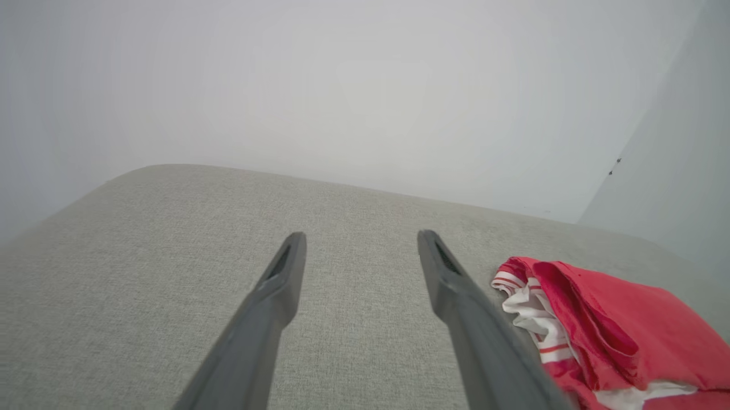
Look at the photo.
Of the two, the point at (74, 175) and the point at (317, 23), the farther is the point at (74, 175).
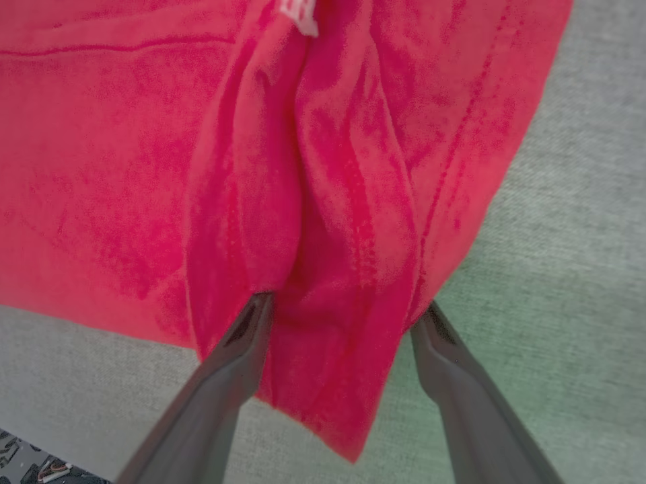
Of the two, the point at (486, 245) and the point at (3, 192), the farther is the point at (3, 192).
